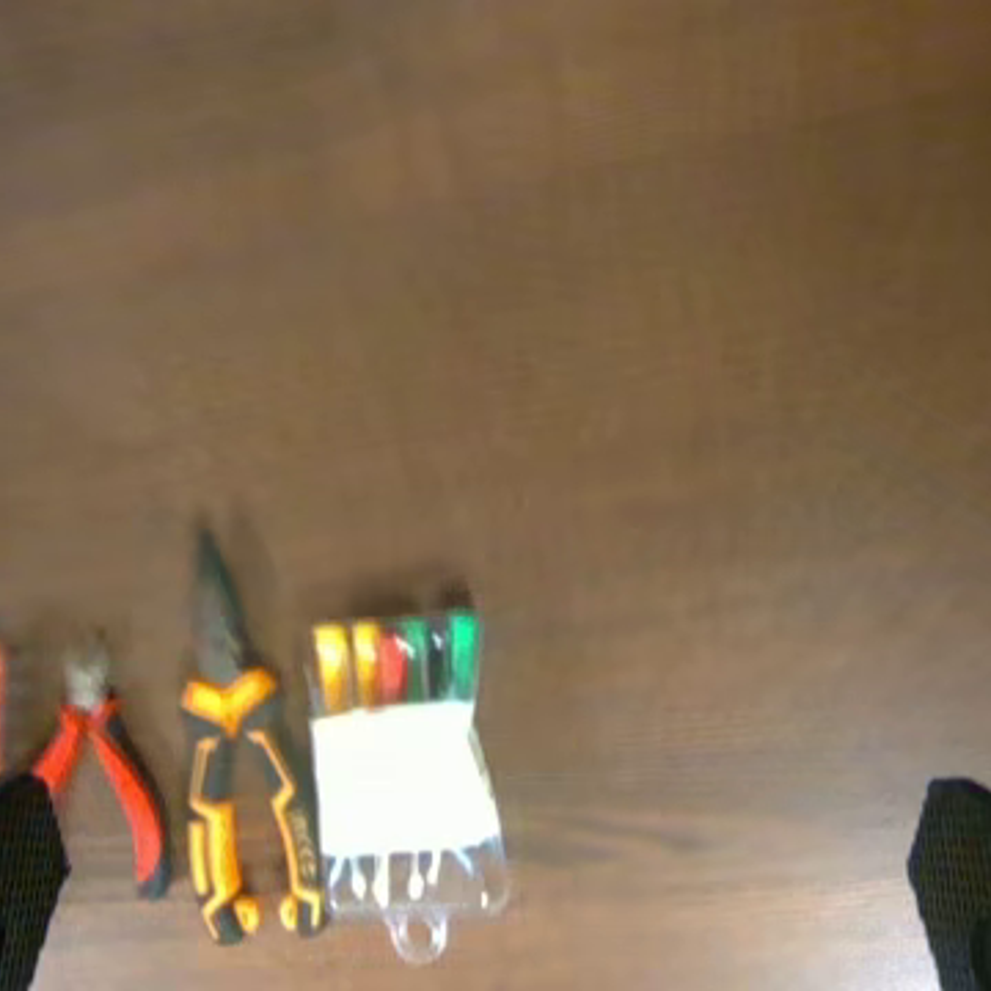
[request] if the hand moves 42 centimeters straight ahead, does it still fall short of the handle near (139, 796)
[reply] No.
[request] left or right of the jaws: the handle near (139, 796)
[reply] left
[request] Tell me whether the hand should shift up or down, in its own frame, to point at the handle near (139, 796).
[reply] Down.
